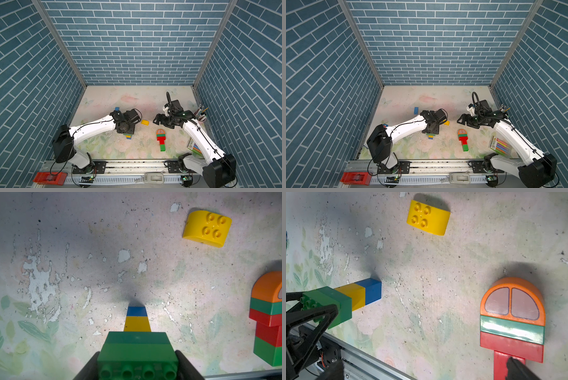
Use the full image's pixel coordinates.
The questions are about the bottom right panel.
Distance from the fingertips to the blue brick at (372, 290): 234 mm.
